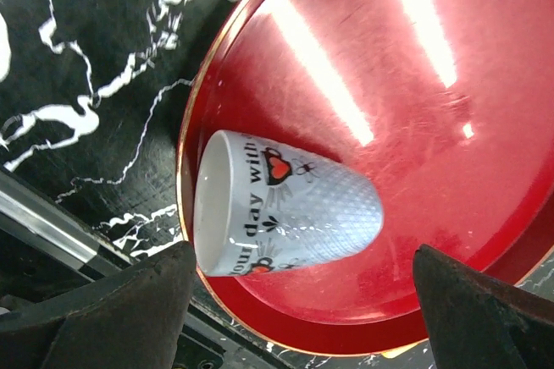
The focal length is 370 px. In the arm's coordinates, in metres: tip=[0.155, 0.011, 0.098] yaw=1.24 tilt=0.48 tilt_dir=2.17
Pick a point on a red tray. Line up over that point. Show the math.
Red tray: pixel (453, 95)
Where the gripper would land: (294, 233)
Error right in the image ≈ 0.123 m
Error up in the image ≈ 0.040 m
Image right, in the arm's axes = (cos(yaw), sin(yaw)) = (cos(1.24), sin(1.24)) = (0.325, 0.946)
Image up, in the arm's axes = (-sin(yaw), cos(yaw)) = (-0.946, 0.325)
Move = error right × image right + error up × image up = 0.123 × (0.325, 0.946) + 0.040 × (-0.946, 0.325) = (0.002, 0.129) m
Target = tip + move = (0.155, 0.011) + (0.002, 0.129) = (0.157, 0.140) m
Distance to move = √(0.002² + 0.129²) = 0.129 m
Lined up to begin with (within 0.02 m)? 0.129 ≥ 0.02, so no
